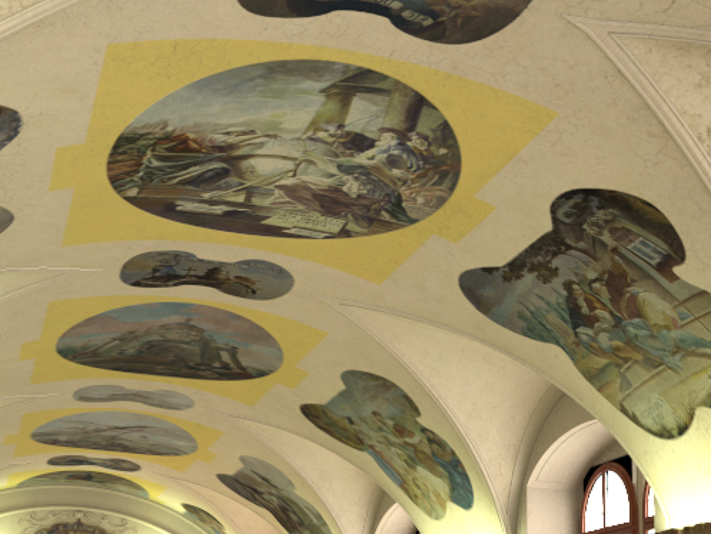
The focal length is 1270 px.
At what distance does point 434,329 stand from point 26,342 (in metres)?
6.63

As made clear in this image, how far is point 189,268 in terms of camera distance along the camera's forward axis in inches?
689

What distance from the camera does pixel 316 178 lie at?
47.4 ft

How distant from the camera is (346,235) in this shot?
15.9 m

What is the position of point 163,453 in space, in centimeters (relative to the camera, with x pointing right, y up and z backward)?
(-457, -443, -2983)

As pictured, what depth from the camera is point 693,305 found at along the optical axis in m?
13.7

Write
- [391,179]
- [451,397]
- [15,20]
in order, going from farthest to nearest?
[451,397] → [391,179] → [15,20]

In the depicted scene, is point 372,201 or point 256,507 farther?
point 256,507

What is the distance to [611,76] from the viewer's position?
1148 centimetres

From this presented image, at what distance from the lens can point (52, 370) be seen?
22.2m

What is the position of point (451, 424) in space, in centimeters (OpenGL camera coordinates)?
(149, -246, -1984)

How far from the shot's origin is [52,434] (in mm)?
28178

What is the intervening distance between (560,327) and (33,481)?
2263cm

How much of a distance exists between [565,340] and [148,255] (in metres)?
5.55

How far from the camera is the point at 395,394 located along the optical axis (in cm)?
2029

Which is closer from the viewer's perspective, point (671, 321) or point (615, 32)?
point (615, 32)

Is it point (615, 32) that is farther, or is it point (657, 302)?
point (657, 302)

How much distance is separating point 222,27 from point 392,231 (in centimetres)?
481

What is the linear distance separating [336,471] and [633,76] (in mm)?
16520

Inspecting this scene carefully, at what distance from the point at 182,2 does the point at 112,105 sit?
1936mm

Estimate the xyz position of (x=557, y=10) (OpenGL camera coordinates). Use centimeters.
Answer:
(164, 208, -1084)

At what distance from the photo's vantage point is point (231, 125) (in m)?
13.2

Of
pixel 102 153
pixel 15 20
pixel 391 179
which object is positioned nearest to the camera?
pixel 15 20
